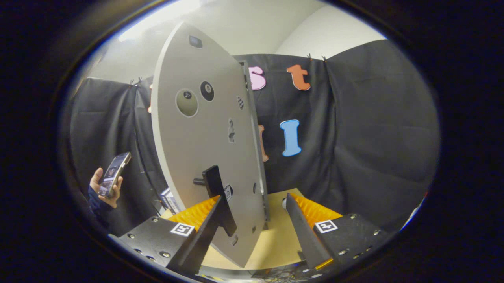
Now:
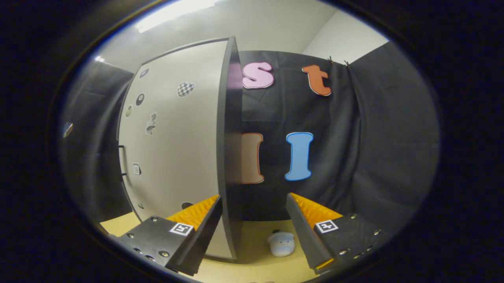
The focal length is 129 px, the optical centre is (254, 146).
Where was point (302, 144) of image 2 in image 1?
[291, 128]
